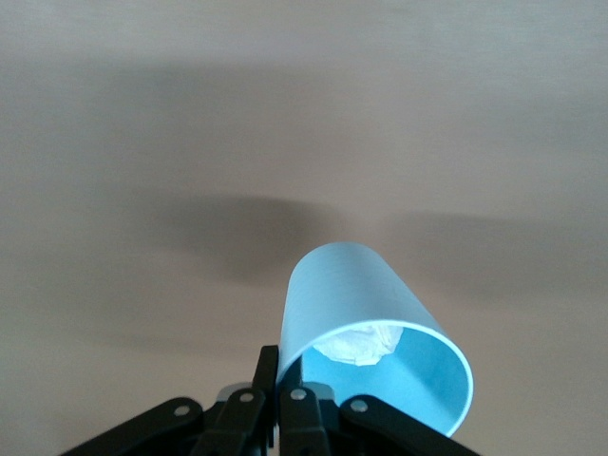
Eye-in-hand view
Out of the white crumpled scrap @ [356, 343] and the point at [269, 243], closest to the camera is the white crumpled scrap @ [356, 343].
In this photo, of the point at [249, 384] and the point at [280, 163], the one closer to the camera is the point at [249, 384].
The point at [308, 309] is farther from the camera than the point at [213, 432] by 0.058 m.
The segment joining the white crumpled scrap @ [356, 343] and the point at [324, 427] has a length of 0.098 m.
